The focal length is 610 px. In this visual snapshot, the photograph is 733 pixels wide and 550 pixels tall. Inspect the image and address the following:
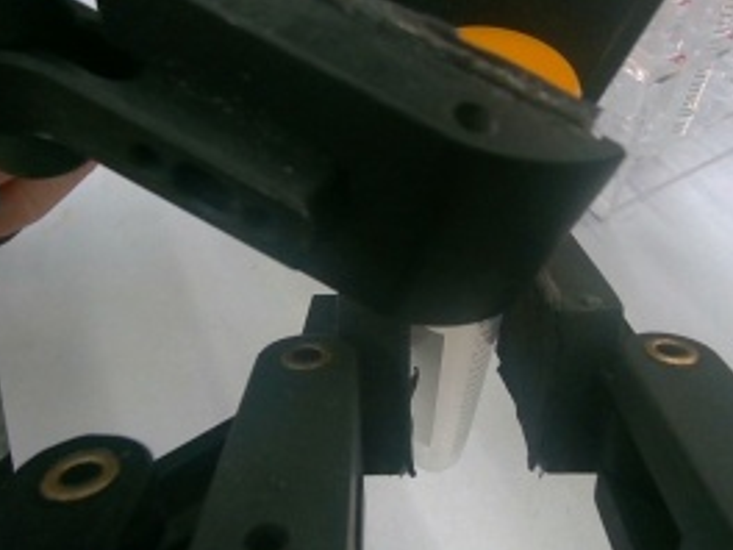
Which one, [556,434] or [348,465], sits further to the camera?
[556,434]

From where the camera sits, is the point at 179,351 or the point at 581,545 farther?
the point at 179,351

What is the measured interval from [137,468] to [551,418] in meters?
0.058

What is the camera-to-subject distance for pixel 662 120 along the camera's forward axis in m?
0.227

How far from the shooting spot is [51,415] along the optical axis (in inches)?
8.74

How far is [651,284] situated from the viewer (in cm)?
22.6

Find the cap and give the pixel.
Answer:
(523, 62)

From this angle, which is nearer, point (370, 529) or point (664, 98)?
point (370, 529)

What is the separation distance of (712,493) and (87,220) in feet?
0.884

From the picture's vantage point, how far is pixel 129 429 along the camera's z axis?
21.6cm

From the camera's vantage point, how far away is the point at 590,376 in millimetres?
88

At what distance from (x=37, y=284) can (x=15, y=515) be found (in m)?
0.216

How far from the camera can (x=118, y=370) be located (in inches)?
9.02

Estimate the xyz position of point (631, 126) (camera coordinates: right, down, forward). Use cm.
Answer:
(9.7, -5.4, 21.3)

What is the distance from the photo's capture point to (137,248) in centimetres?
26.1

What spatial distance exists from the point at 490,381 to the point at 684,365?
0.441 ft

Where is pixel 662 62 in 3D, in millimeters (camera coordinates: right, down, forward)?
(100, -72, 196)

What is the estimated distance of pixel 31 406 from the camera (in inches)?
8.84
